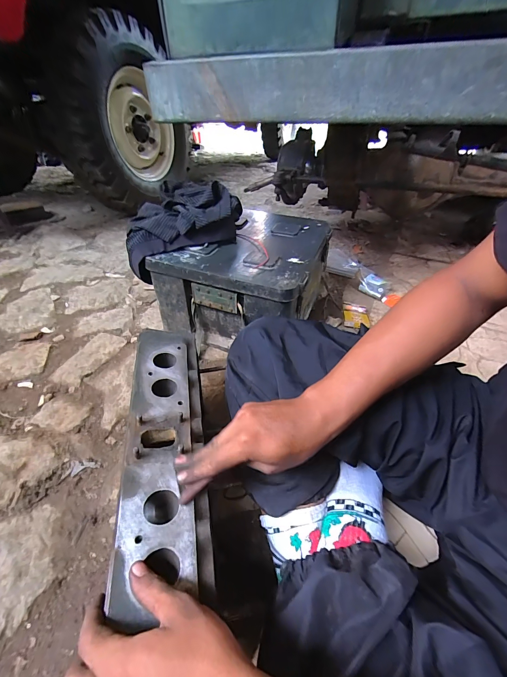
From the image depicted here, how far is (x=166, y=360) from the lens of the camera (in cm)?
46.1

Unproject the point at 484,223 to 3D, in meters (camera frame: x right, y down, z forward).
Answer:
(1.075, -0.534, 1.351)

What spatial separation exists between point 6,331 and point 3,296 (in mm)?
212

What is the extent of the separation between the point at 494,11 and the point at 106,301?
3.706 feet

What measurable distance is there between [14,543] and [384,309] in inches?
38.10

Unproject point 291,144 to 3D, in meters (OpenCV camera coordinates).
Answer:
(0.134, -0.689, 1.030)

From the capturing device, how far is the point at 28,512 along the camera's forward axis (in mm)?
452

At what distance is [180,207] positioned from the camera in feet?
2.187

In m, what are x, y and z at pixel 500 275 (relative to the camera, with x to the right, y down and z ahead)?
(0.260, -0.066, 0.305)

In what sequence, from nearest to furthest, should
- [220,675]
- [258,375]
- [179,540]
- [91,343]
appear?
1. [220,675]
2. [179,540]
3. [258,375]
4. [91,343]

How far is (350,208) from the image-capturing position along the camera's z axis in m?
1.024

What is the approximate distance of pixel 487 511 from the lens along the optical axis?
1.036 feet

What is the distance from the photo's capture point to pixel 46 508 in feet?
1.503

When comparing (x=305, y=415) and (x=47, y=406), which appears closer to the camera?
(x=305, y=415)

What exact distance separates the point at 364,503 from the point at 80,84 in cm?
150.9

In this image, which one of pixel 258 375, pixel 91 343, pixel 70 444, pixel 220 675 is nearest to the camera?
pixel 220 675

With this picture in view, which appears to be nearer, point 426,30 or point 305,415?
point 305,415

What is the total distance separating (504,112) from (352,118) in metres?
0.234

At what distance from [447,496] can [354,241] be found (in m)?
1.135

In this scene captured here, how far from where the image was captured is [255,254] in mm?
666

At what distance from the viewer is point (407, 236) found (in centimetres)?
131.3

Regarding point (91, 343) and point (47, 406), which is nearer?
point (47, 406)

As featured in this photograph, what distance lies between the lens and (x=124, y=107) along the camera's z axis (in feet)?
4.046
